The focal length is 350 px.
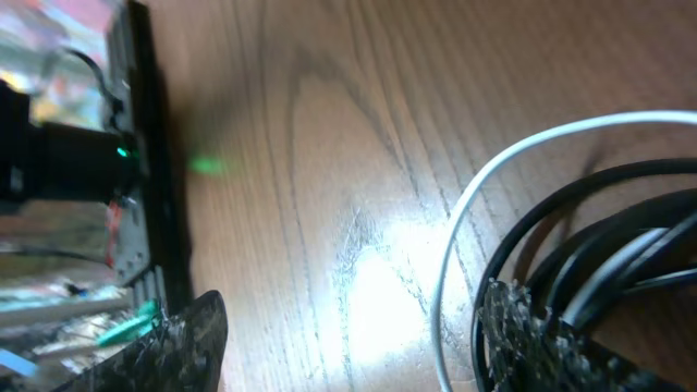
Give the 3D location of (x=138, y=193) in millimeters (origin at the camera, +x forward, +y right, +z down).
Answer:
(286, -168, -1)

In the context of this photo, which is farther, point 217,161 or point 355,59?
point 217,161

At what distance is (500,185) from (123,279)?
0.29 m

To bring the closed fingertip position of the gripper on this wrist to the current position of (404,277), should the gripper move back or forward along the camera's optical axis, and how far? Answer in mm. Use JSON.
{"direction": "forward", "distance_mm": 67}

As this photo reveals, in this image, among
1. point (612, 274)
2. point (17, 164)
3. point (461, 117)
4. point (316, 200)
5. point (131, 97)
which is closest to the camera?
point (612, 274)

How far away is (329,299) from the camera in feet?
0.62

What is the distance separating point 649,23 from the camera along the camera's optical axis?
11.4cm

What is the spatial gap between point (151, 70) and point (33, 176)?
0.507 feet

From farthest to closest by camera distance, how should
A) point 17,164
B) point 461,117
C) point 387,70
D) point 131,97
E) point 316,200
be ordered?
point 131,97 → point 17,164 → point 316,200 → point 387,70 → point 461,117

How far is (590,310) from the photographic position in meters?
0.11

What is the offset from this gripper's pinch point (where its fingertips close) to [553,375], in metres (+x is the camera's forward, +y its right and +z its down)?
(-0.033, 0.037, -0.003)

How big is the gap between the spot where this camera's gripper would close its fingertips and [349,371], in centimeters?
9.8

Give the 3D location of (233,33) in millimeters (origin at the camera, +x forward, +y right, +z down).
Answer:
(272, -86, -125)

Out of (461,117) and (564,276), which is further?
(461,117)

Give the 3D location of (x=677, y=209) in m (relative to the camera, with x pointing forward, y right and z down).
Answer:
(0.103, 0.097, 0.004)

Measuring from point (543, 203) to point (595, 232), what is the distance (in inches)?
0.70

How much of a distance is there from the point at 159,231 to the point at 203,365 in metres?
0.23

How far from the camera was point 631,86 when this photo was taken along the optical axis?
0.12 m

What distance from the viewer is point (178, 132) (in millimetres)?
315

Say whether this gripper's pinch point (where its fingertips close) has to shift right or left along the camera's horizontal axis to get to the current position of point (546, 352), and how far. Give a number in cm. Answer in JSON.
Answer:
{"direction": "right", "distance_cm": 3.7}

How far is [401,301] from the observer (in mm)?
162

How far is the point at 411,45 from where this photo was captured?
17.0cm

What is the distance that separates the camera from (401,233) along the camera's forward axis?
16.5 cm

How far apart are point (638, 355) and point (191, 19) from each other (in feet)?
1.24

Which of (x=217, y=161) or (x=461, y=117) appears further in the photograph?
(x=217, y=161)

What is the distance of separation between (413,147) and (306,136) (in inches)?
2.85

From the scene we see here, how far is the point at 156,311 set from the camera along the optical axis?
26.0 cm
